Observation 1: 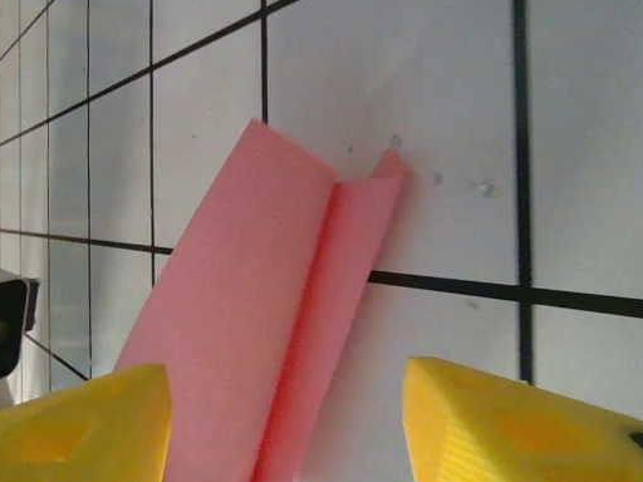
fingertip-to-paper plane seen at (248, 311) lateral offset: left 0.4in
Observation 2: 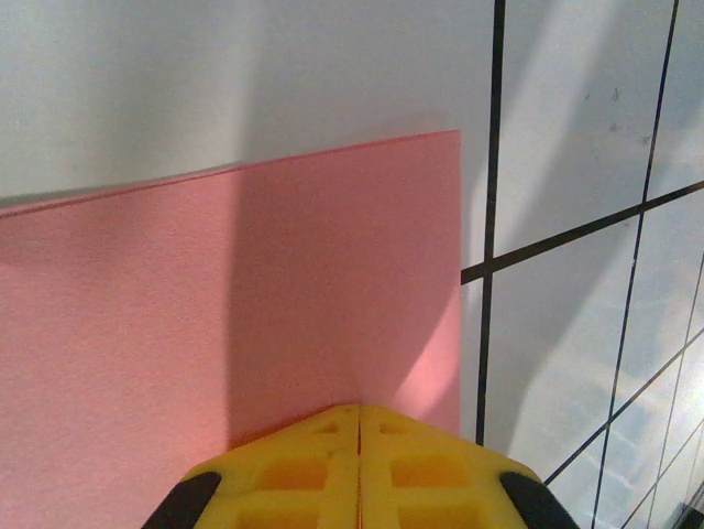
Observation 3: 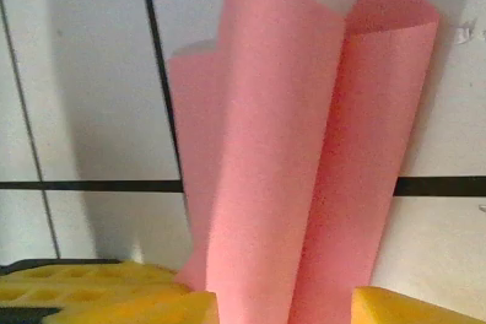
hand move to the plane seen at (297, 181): right 0.1in, up 0.8in, forward 0.7in
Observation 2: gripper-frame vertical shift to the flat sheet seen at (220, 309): up 1.4in
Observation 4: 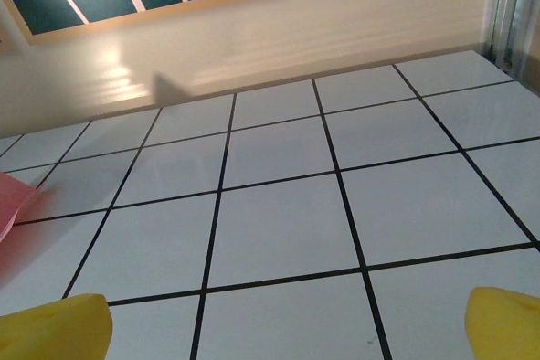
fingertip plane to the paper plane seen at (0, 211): 7.8in
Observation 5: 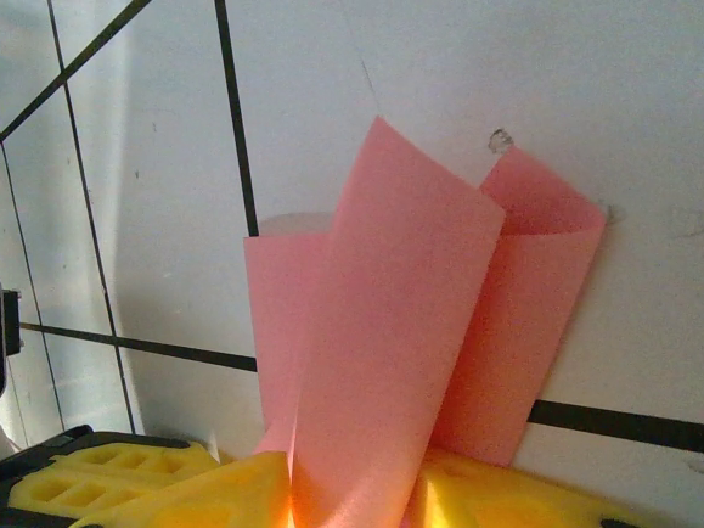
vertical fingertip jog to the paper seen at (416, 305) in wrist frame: up 1.4in
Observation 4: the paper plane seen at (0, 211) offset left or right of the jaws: left 9.7in
